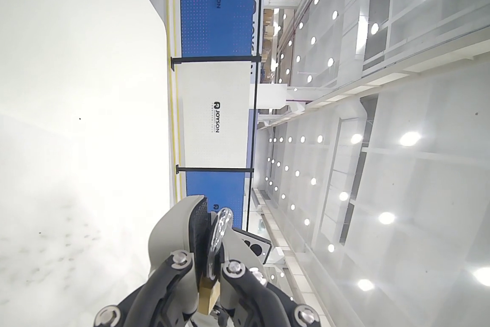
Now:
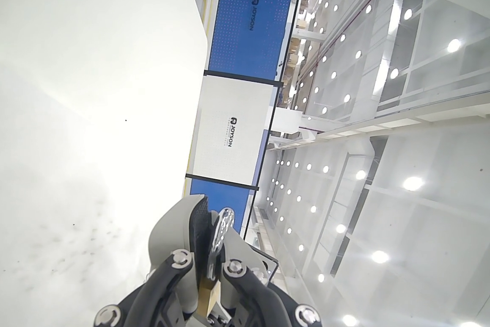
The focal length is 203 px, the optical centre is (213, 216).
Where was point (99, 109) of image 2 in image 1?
[42, 111]
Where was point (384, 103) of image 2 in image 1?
[369, 60]
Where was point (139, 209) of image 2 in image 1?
[118, 208]
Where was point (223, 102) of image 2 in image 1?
[203, 88]
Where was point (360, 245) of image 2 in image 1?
[366, 209]
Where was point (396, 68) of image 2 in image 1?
[375, 23]
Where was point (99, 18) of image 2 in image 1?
[21, 20]
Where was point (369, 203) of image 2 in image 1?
[368, 166]
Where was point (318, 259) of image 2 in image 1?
[326, 230]
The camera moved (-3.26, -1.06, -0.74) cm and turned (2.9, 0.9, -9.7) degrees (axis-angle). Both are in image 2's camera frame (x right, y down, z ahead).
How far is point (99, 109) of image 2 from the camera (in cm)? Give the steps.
Match in image 1: (42, 111)
Lens distortion: too large to triangulate
Depth ≈ 17.8 cm
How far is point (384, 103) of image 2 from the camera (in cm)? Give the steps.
Match in image 1: (369, 60)
Lens distortion: too large to triangulate
Depth ≈ 586.6 cm
